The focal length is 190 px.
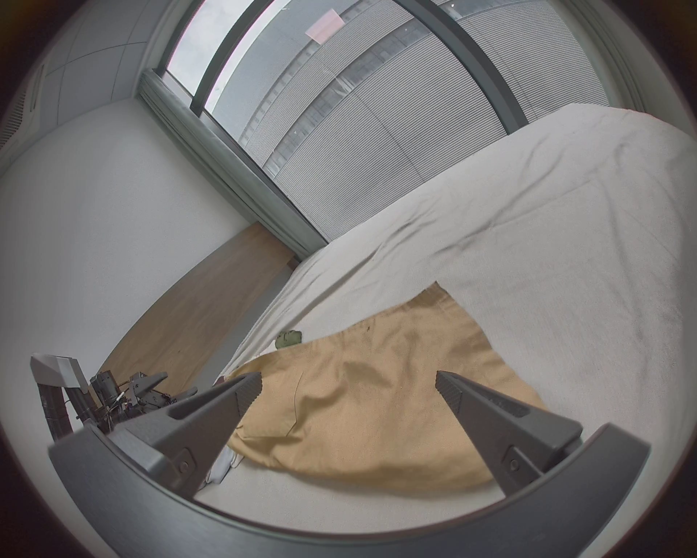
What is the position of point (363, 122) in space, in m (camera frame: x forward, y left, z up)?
(0.829, -0.087, 0.842)

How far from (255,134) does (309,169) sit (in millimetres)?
493

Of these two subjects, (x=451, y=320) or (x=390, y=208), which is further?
(x=390, y=208)

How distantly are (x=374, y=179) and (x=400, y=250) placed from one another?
2.458 ft

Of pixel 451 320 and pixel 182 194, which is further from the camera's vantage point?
pixel 182 194

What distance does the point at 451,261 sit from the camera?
294 mm

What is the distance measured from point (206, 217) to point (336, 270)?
3.528ft

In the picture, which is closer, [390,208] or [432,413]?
[432,413]

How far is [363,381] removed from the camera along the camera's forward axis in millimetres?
233

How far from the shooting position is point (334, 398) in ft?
0.754

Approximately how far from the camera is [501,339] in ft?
0.506

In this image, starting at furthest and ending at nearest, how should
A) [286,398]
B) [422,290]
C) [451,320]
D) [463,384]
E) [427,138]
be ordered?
[427,138] → [422,290] → [286,398] → [451,320] → [463,384]

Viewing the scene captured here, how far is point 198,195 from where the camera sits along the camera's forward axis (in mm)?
1055

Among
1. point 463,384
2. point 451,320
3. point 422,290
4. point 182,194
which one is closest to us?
point 463,384

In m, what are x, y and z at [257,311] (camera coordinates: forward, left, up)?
(1.069, 0.550, -0.191)

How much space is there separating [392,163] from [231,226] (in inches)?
45.35

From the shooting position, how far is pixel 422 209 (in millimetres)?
568

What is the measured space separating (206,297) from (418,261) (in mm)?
1043

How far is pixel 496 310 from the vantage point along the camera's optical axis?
0.180 metres

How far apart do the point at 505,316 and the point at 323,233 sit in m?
1.289

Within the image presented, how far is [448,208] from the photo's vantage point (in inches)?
17.55

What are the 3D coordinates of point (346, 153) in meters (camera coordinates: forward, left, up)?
(0.961, 0.007, 0.727)

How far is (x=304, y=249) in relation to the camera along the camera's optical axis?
52.77 inches
